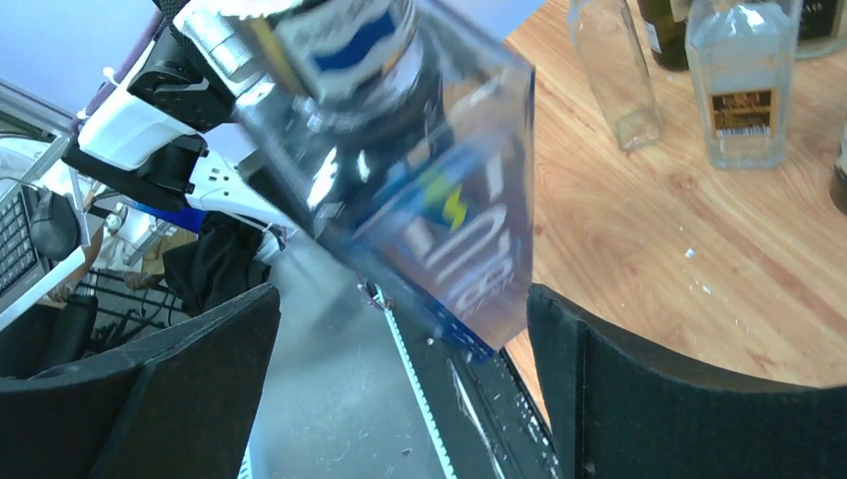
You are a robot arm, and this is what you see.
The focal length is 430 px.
The off-center distance of the labelled bottle at [742, 34] from the gripper centerline is 24 cm right.
The camera sees the labelled bottle at [742, 34] at a depth of 30 cm.
